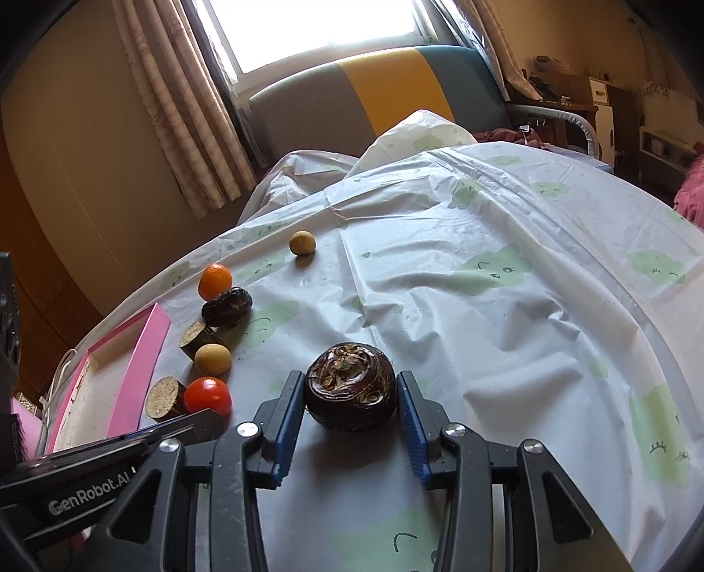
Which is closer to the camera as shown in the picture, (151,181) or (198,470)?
(198,470)

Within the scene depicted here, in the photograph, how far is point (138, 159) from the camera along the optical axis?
830mm

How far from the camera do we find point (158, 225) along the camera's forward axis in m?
1.04

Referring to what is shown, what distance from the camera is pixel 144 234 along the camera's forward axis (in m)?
1.05

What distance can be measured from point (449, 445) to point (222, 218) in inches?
49.38

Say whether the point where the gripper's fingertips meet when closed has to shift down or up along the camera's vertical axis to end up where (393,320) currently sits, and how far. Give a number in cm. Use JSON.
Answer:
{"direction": "up", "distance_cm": 2.9}

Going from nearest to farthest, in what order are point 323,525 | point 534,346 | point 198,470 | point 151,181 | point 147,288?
point 198,470 < point 323,525 < point 534,346 < point 147,288 < point 151,181

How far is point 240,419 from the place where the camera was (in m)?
0.14

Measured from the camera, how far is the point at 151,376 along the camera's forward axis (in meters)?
0.21

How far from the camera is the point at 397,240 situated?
0.747 feet

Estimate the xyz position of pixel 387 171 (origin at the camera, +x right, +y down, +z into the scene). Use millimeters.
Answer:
(58, -208, 376)

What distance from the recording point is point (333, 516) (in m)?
0.09

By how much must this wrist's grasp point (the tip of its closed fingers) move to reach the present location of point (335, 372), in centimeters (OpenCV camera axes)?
(-0.7, -0.9, -1.5)

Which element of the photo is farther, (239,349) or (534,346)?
(239,349)

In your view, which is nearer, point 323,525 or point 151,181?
point 323,525

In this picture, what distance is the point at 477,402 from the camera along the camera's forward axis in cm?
9.9

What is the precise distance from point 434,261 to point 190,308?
10.55 inches

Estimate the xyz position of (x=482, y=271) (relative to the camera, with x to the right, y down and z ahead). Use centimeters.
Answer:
(8.8, -2.4, 16.3)

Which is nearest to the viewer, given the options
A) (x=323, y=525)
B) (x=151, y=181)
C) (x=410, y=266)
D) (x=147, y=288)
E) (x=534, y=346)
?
(x=323, y=525)

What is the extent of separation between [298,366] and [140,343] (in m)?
0.18

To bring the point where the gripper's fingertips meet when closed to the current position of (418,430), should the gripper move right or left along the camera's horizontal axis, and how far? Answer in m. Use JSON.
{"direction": "right", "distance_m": 0.021}

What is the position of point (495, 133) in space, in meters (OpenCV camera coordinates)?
(0.614, -0.736, 0.842)

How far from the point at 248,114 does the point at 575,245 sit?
1181mm

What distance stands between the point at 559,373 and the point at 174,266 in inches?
18.65

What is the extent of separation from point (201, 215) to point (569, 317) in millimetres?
1189

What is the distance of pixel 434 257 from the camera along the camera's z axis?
0.631 ft

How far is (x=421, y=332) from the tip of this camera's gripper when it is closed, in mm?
47
